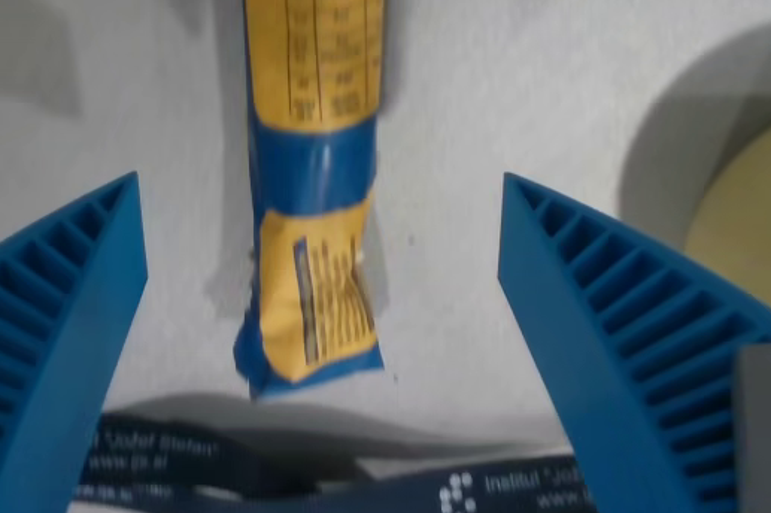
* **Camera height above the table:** 231 mm
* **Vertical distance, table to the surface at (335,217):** 35 mm
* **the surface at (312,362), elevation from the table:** 31 mm
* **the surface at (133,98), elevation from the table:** 0 mm
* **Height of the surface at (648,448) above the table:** 151 mm
